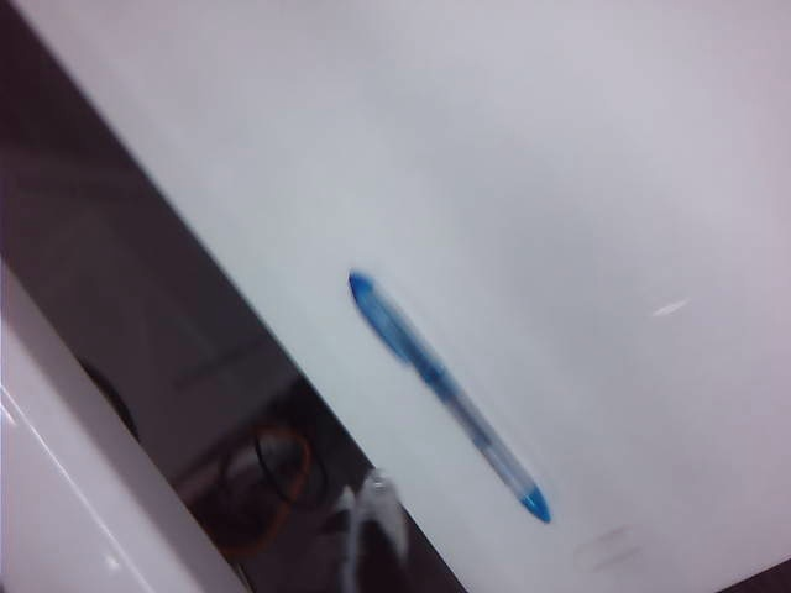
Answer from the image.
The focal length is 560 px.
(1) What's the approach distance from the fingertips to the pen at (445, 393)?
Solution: around 0.152 m
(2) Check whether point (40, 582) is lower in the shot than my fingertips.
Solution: yes
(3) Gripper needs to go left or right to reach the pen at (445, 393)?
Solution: right
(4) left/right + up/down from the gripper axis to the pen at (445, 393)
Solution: right by 0.027 m and down by 0.107 m
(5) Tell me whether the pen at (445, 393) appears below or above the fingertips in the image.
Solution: above
